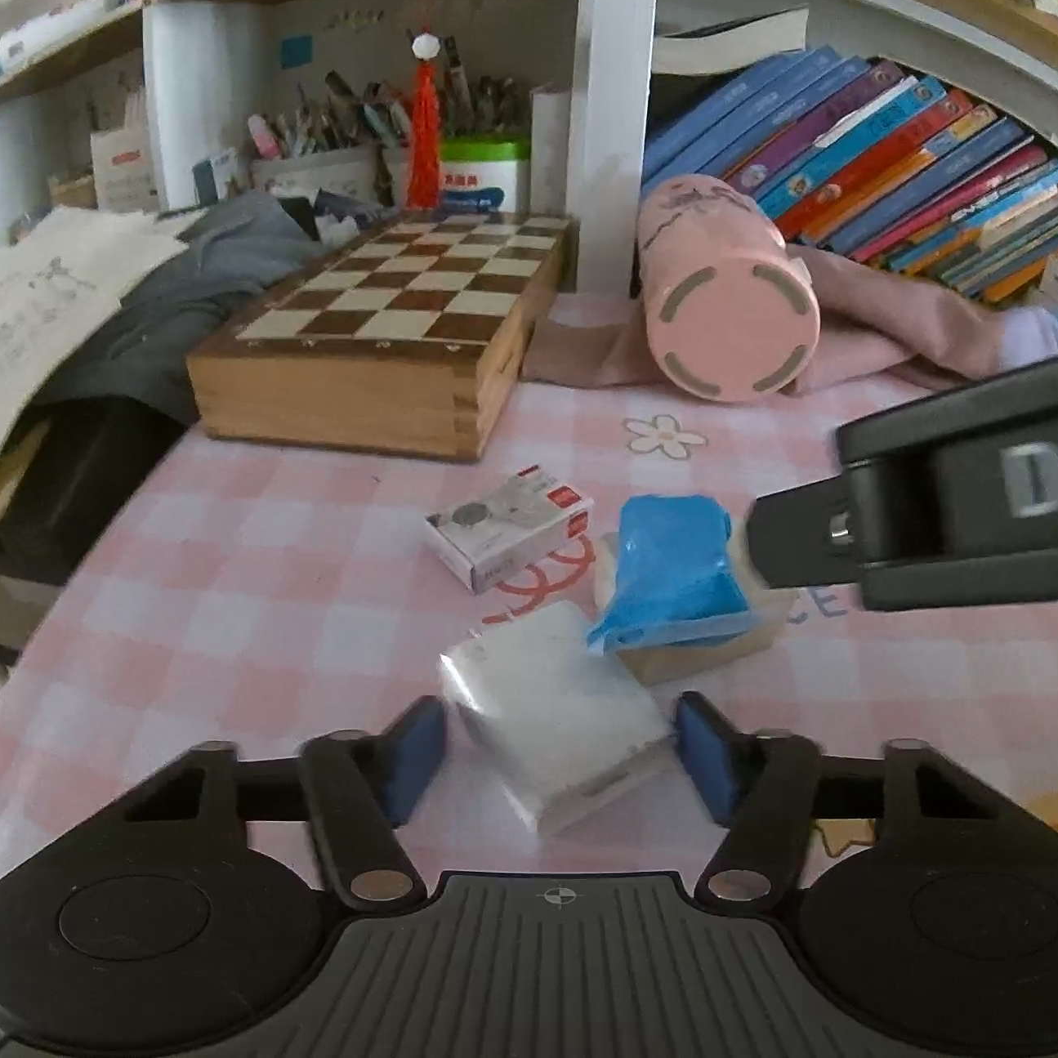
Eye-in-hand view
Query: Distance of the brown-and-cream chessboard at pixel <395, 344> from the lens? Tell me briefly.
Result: 9.3 inches from the camera.
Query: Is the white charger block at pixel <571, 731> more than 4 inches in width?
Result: No
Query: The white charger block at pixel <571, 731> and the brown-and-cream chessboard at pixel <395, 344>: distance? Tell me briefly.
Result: They're about 6.9 inches apart.
